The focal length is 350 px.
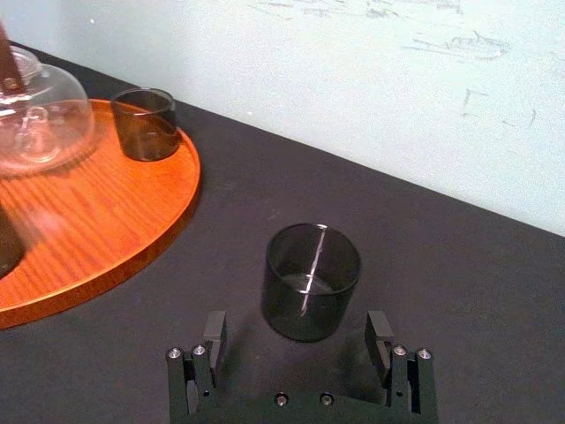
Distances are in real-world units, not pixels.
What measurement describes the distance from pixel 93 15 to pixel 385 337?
24.44 inches

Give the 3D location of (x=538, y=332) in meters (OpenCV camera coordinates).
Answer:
(0.202, 0.092, 0.275)

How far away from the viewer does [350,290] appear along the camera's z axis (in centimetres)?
22.3

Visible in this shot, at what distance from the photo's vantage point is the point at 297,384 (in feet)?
0.74

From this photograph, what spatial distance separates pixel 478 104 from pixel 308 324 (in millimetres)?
291

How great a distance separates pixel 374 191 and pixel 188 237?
0.700 ft

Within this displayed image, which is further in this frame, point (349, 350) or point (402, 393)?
point (349, 350)

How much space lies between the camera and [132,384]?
21.6 centimetres

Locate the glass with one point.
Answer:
(311, 281)

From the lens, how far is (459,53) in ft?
1.11

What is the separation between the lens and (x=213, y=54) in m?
0.47

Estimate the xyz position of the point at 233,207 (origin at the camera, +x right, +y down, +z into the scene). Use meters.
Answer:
(-0.052, -0.010, 0.352)

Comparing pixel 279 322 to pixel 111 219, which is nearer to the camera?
pixel 279 322

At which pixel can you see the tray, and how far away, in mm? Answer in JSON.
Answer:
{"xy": [98, 222], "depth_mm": 314}

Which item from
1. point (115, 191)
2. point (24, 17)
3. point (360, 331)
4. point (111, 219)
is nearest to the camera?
point (360, 331)

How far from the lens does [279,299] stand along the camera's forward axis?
0.754 feet

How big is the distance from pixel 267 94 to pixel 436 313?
0.33 m

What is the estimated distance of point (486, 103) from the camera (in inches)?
13.89

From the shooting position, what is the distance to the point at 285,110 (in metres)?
0.46
